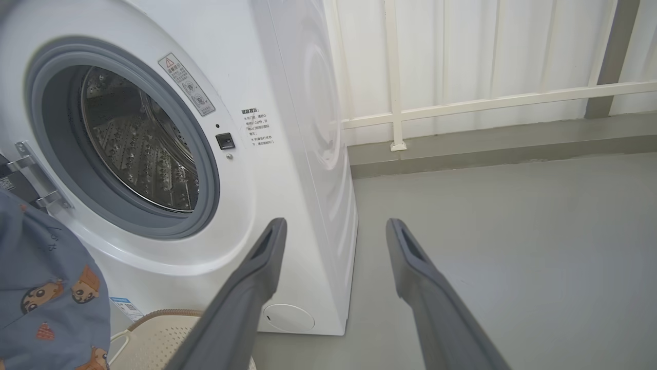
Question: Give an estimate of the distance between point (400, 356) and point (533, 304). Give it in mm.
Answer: Around 298 mm

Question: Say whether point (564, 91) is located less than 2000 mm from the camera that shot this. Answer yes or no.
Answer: Yes

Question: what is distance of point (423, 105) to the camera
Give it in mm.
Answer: Around 1072 mm

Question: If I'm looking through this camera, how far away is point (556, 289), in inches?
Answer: Around 20.6 in

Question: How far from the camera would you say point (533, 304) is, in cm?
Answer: Around 50.9 cm

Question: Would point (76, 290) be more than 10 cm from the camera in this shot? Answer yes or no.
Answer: Yes

